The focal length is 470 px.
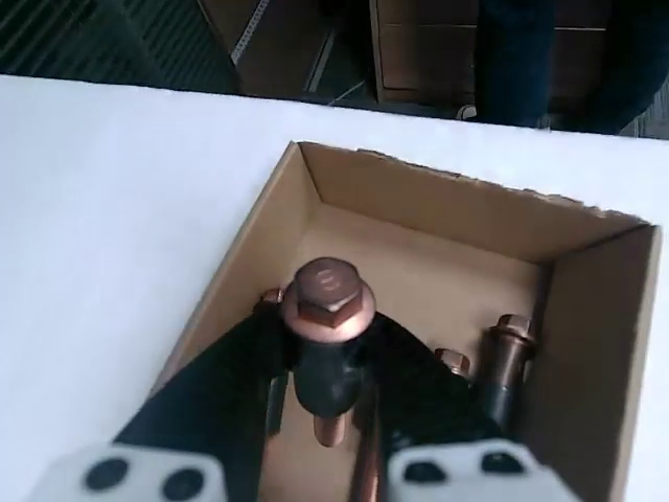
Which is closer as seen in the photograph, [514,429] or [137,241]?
[514,429]

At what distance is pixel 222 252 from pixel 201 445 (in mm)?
193

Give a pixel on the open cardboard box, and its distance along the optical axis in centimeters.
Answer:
(440, 208), 21.9 centimeters

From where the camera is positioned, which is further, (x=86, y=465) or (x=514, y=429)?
(x=514, y=429)

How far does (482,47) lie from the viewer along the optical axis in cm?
72.7

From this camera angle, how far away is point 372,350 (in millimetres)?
120

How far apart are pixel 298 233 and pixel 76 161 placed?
0.19 meters

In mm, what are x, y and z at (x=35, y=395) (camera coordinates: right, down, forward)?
(-159, 74, 242)

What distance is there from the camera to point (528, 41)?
0.69m

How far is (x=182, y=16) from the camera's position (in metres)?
0.86

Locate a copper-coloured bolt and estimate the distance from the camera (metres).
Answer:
[332,297], 0.113 metres

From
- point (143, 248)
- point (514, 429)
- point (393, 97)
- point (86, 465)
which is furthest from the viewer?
point (393, 97)

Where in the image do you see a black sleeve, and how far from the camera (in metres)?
(324, 378), 0.128 metres

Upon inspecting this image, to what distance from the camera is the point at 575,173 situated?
25.0cm

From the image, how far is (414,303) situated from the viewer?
22.8 cm

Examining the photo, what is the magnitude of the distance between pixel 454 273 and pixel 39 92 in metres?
0.35

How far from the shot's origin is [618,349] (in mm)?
159

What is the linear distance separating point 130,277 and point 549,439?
0.23m

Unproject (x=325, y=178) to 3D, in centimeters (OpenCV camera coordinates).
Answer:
(-1.0, -3.7, 23.6)

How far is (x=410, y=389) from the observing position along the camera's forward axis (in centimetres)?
10.0
